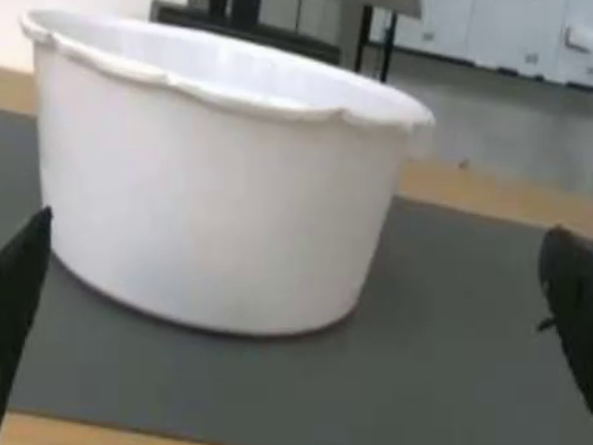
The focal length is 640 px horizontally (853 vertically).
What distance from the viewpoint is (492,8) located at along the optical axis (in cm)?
290.4

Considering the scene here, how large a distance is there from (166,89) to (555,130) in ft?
10.933

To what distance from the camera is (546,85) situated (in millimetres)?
3077

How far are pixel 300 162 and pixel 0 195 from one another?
223 millimetres

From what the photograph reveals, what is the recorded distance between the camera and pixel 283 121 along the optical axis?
10.67 inches

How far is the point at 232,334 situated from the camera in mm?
315

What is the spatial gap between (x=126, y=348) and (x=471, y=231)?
0.390 metres

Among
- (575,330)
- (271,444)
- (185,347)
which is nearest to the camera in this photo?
(575,330)

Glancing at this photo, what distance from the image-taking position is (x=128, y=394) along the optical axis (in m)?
0.256

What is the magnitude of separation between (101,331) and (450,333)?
207 millimetres

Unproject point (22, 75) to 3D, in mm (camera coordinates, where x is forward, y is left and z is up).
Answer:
(736, 327, 132)

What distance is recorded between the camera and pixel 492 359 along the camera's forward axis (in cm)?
36.9

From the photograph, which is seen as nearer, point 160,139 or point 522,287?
point 160,139

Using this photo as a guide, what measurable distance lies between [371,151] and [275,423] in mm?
105

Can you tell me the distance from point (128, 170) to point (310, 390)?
0.112 metres

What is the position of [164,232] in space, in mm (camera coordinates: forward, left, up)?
(285, 60, -3)

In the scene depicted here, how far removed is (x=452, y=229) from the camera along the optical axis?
58.4cm

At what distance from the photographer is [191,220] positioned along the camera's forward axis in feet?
0.925

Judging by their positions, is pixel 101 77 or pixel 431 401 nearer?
pixel 101 77

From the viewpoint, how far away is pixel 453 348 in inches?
14.53

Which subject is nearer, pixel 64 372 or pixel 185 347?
pixel 64 372

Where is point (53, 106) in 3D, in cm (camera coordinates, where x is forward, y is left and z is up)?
(29.7, 11.7, 4.2)

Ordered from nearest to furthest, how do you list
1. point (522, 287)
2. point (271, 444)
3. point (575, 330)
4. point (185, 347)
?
1. point (575, 330)
2. point (271, 444)
3. point (185, 347)
4. point (522, 287)
